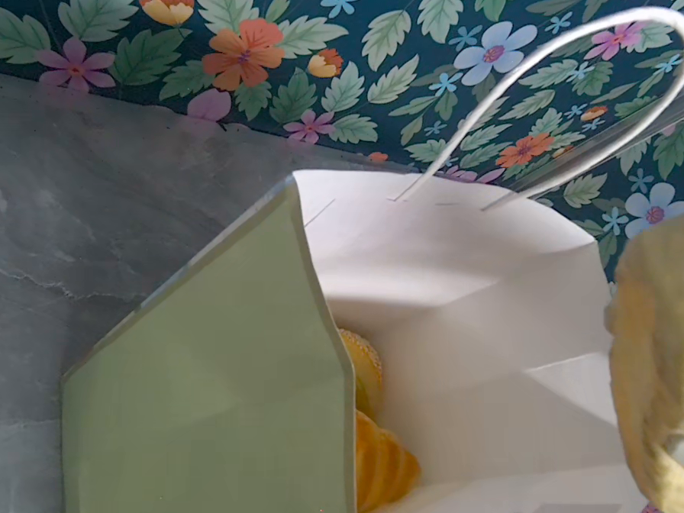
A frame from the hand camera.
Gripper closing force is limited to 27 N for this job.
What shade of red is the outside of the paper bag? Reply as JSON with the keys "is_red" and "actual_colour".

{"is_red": false, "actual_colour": "green"}

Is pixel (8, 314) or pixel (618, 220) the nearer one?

pixel (8, 314)

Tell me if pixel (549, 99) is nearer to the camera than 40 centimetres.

No

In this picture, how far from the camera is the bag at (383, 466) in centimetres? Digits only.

31.0

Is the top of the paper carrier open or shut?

It is open.

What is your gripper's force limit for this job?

27 N

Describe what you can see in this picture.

A green paper bag with a white interior and a white handle holds yellow-orange bread-like items, with a grey marbled surface and dark floral-patterned material around it.

